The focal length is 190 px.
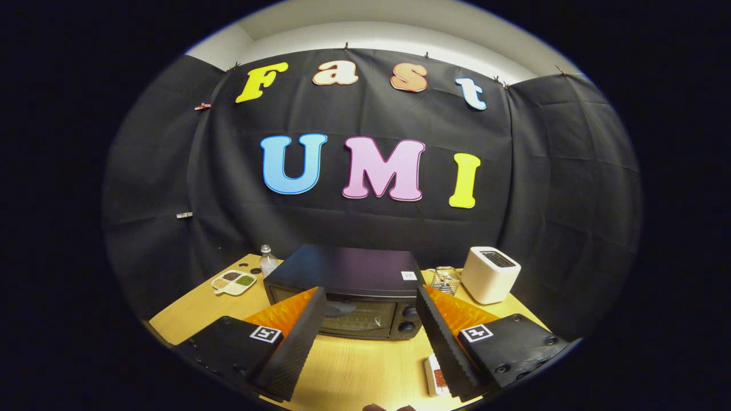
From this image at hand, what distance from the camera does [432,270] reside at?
723mm

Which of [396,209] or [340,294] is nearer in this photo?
[340,294]

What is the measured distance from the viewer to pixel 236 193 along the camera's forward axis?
28.26 inches

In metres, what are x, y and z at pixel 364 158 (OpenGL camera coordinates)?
(-0.027, 0.268, -0.778)

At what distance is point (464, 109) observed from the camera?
2.486 ft

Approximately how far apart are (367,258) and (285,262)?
19.2 centimetres

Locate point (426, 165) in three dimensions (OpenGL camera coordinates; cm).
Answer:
(25.3, 24.5, -79.6)

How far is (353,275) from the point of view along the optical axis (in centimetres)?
35.3

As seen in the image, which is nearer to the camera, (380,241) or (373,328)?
(373,328)

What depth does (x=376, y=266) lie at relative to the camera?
0.393 metres

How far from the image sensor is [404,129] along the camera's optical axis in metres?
0.759

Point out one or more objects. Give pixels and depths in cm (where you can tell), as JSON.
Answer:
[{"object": "black toaster oven", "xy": [348, 285], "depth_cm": 31.5}, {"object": "white toaster", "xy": [490, 274], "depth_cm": 42.7}, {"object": "clear glass", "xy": [445, 279]}, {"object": "small clear bottle", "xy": [268, 261]}, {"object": "wooden table", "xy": [188, 311]}]

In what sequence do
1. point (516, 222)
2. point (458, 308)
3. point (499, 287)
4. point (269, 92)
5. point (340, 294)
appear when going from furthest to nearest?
point (516, 222) > point (269, 92) > point (499, 287) > point (340, 294) > point (458, 308)

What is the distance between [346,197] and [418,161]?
1.212 feet

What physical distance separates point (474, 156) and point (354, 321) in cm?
93.7

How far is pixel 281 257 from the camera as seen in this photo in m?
0.811

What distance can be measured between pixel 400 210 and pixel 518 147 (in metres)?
0.842

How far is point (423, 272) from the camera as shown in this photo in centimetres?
70.7
